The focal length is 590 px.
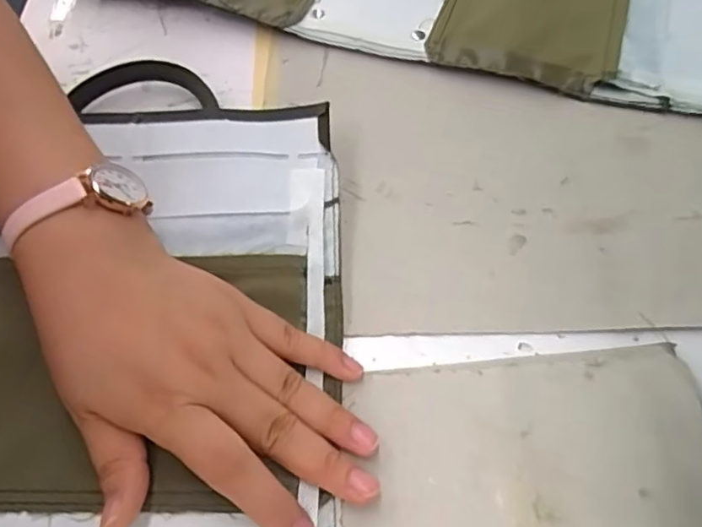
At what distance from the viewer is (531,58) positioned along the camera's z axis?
14.60 inches

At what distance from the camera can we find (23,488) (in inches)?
9.63

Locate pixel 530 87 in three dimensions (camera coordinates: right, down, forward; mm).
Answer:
(114, -112, 371)

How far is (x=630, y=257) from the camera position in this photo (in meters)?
0.31

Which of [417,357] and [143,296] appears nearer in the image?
[143,296]

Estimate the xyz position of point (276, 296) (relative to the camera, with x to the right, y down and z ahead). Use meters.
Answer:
(-0.037, 0.016, 0.292)

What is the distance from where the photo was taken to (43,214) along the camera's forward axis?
0.821 feet

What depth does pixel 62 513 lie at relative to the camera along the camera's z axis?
0.791 feet

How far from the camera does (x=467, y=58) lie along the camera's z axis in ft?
1.23

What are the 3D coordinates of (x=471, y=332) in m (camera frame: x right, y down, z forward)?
(0.058, 0.032, 0.288)

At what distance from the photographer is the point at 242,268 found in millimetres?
299

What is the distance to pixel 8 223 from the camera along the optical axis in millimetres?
254

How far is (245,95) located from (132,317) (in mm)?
198

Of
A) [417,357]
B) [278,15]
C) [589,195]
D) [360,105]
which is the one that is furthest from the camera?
[278,15]

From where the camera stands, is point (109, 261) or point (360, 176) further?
point (360, 176)

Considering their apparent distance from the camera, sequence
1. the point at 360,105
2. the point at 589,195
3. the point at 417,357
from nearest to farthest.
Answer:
1. the point at 417,357
2. the point at 589,195
3. the point at 360,105

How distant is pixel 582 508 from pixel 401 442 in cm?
7.6

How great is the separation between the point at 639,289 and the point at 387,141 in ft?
0.51

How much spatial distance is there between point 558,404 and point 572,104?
195 mm

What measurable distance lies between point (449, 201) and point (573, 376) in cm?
11.3

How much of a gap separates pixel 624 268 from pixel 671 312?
0.03m

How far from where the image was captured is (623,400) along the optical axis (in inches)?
10.45

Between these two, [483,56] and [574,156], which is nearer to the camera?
[574,156]
